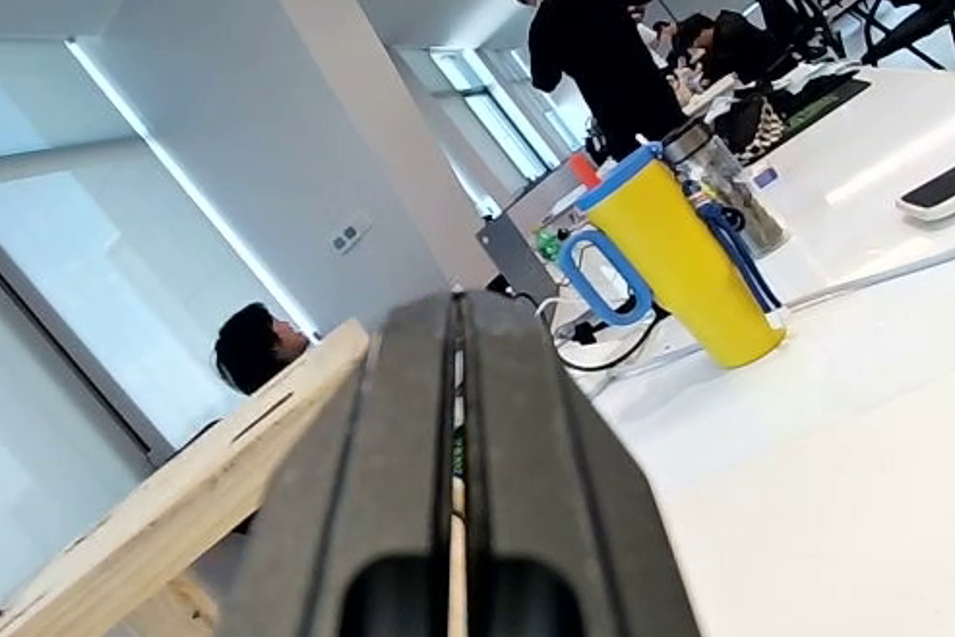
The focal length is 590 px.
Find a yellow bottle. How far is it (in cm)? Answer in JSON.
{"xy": [651, 233], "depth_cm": 49.9}
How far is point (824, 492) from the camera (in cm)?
33.3
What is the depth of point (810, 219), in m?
0.699
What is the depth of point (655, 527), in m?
0.060
